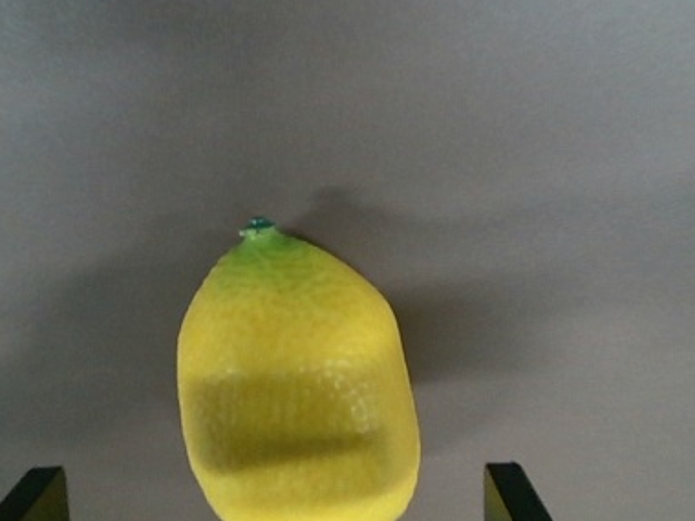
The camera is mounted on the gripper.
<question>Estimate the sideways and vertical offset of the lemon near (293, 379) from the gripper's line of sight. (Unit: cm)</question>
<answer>right: 0.4 and up: 2.1</answer>
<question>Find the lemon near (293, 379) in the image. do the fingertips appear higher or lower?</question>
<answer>lower</answer>
